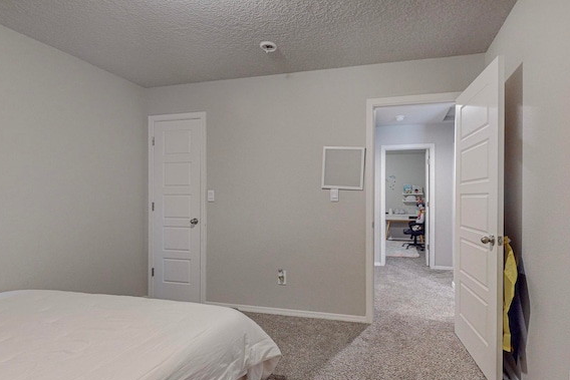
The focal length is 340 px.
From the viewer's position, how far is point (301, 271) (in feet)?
10.9

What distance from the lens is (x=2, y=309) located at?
6.14 feet

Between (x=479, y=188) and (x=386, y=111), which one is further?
(x=386, y=111)

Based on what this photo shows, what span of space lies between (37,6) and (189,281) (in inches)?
106

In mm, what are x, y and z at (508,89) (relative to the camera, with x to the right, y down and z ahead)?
(1493, -670, 2330)

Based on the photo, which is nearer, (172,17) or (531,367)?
(531,367)

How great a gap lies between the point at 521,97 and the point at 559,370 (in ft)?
4.90

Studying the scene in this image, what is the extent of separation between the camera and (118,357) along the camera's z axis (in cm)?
128

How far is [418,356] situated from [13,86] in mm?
3537

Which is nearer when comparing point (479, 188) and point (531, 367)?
point (531, 367)

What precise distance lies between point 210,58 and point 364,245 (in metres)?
2.19

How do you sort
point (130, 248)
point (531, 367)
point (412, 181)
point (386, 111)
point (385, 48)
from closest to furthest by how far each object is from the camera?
point (531, 367), point (385, 48), point (130, 248), point (386, 111), point (412, 181)

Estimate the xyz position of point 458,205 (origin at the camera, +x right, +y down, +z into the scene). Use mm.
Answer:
(1397, 124, 2776)

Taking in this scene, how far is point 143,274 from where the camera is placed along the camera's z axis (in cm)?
370

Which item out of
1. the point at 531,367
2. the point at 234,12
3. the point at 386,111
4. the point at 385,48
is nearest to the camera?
the point at 531,367

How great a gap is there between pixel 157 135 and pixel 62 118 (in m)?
1.08

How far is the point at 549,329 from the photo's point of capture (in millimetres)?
1683

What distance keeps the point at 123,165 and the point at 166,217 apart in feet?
2.31

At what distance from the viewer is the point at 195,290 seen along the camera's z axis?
363cm

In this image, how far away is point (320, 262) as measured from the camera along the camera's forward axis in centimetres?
327

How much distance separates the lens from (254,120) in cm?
348

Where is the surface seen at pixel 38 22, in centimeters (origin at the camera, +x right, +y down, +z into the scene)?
(-172, -117, 233)

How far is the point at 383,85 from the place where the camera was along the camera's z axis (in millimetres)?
3159
